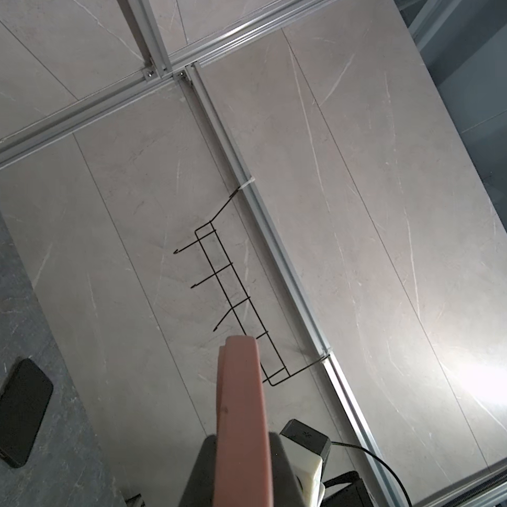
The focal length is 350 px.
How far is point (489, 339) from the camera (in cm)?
74.2
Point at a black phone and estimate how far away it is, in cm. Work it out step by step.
Position in the image: (11, 427)
Opposite edges: (0, 456), (39, 367)
Apparent size = sqrt((39 - 0)^2 + (456 - 367)^2) = 97 px
Real size ≈ 14.5 cm
Distance = focal length * real size / apparent size = 350 * 14.5 / 97 = 52.3 cm
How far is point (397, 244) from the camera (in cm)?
75.3
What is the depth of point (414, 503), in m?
0.723
